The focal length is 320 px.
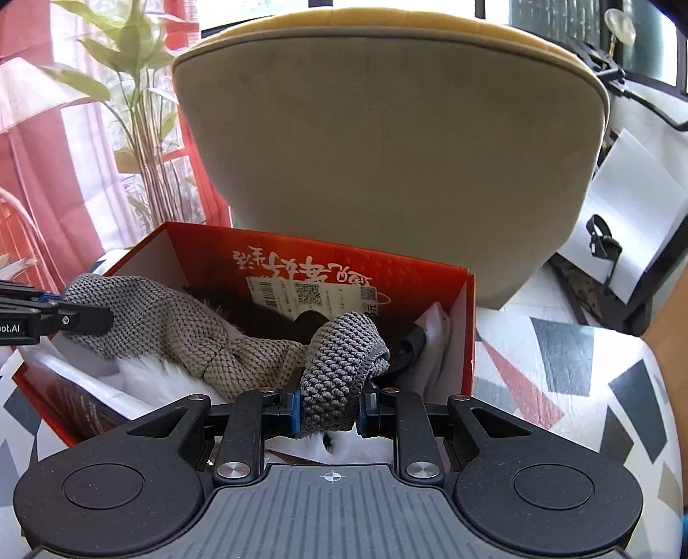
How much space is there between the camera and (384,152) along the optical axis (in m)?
0.236

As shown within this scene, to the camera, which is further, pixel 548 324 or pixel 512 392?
pixel 548 324

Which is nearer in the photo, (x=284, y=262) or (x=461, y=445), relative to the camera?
(x=461, y=445)

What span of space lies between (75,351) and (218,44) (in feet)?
0.853

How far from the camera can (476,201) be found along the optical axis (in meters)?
0.256

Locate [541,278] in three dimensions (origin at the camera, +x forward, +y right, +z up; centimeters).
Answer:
(119.8, 93.7, 9.5)

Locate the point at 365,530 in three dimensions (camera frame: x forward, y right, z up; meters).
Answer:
(0.042, 0.006, -0.037)

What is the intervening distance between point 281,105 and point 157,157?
50.5 centimetres

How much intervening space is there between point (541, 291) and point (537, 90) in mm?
1245

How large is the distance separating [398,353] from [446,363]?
3.4cm

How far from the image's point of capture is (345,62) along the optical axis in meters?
0.175

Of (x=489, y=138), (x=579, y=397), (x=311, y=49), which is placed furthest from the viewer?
(x=579, y=397)

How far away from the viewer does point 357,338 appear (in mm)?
127

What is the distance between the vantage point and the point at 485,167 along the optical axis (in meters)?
0.223

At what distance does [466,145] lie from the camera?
0.690 ft

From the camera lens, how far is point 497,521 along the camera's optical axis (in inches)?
1.55

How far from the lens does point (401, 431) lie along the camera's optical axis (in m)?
0.073

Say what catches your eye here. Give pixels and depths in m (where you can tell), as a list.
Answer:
- box (430, 274): 0.237 m
- plant (138, 111): 0.476 m
- exercise bike (611, 244)
